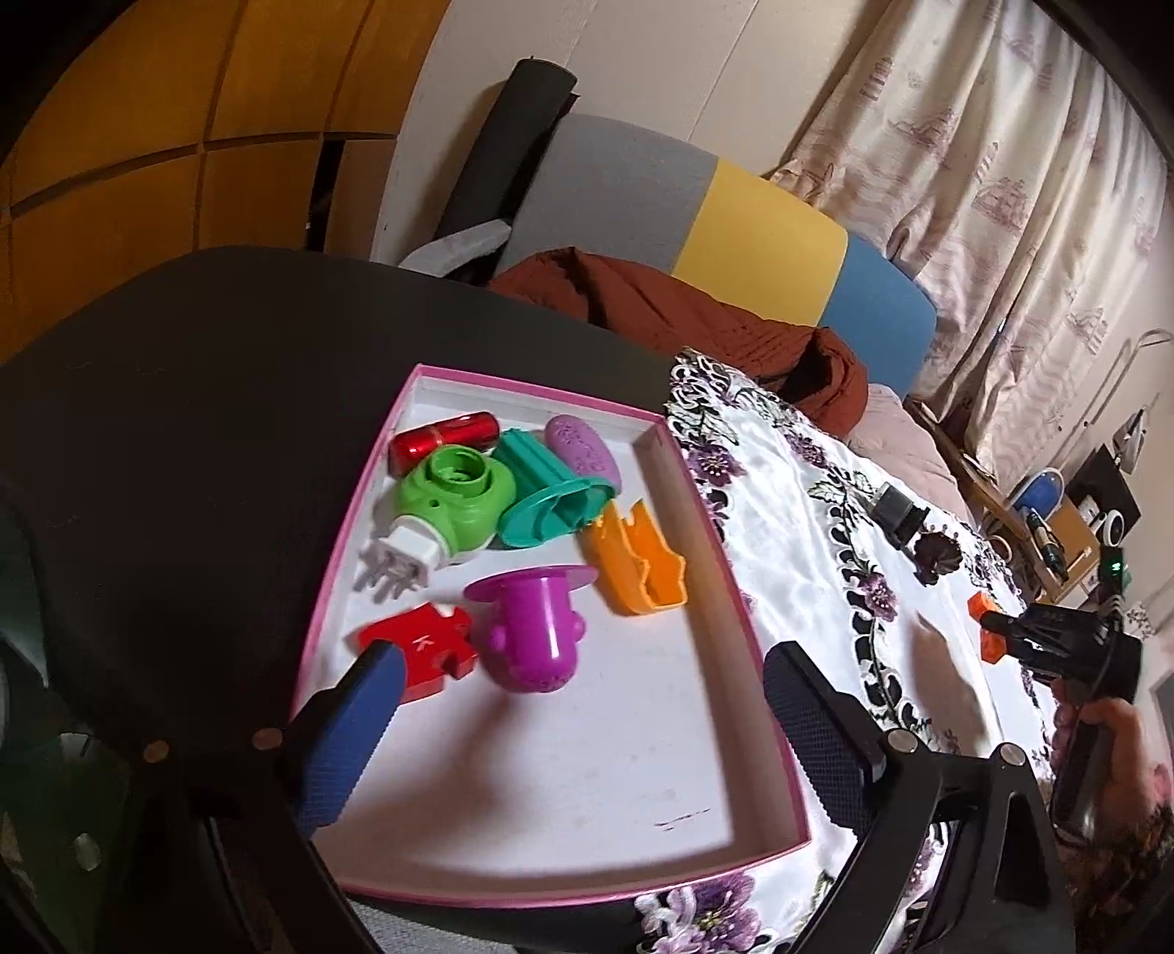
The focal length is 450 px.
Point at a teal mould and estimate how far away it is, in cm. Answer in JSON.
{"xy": [547, 495], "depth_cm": 21.3}
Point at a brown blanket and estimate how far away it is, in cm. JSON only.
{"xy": [660, 309], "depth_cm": 72.9}
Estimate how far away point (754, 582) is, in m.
0.274
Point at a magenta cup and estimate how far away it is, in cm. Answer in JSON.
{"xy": [531, 635], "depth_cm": 16.3}
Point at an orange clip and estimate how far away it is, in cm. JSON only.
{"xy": [638, 561], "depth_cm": 22.0}
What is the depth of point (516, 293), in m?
0.748
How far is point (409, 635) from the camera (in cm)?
16.1
